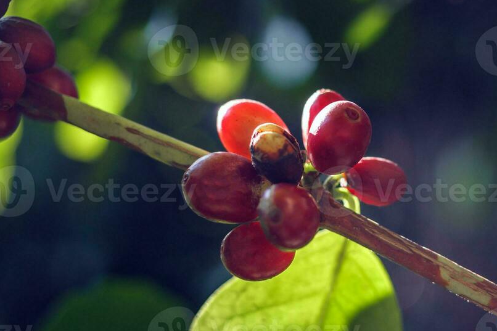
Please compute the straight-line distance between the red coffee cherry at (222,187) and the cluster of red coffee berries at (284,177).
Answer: Close to 0.010 m.
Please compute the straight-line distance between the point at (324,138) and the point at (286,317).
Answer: Close to 0.059 m.
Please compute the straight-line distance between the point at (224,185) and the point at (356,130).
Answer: Close to 0.025 m.
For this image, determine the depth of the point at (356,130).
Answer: Maybe 0.162 m.
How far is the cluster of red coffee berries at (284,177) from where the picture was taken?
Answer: I'd say 0.158 m.
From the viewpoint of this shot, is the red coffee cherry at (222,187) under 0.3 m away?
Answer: yes
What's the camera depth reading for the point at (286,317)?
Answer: Roughly 0.208 m from the viewpoint.
